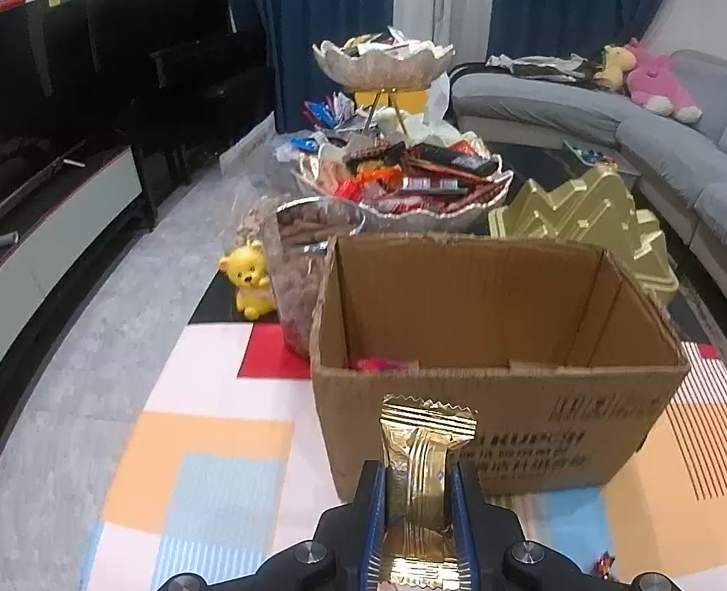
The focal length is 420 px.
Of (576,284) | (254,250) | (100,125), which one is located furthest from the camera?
(100,125)

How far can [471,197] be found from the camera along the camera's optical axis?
499 millimetres

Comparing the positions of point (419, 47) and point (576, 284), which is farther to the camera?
point (419, 47)

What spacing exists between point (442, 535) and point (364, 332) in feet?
0.920

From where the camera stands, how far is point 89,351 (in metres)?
1.094

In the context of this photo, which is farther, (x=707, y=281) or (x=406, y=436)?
(x=707, y=281)

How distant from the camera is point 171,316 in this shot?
118.1cm

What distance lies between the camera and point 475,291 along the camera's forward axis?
34.9cm

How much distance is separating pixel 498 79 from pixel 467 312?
1795 mm

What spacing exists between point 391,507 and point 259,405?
308 millimetres

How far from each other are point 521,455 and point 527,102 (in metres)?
1.780

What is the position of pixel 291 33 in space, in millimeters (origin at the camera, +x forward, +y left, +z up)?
(2146, 472, 1589)

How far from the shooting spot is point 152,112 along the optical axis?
4.997 feet

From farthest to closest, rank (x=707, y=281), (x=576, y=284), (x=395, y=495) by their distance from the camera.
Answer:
(x=707, y=281)
(x=576, y=284)
(x=395, y=495)

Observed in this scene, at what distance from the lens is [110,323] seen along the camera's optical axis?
118.7cm

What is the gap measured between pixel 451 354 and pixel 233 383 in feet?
0.735

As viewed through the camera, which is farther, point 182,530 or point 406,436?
point 182,530

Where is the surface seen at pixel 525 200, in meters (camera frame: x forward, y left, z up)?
(0.386, -0.155, 0.098)

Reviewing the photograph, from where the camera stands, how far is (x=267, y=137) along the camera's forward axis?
0.593 meters

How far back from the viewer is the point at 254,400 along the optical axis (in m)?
0.397

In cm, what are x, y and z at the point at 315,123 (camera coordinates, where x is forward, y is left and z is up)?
(89.7, 11.6, 39.2)

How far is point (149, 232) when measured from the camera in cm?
164.7

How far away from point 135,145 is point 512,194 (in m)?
1.458
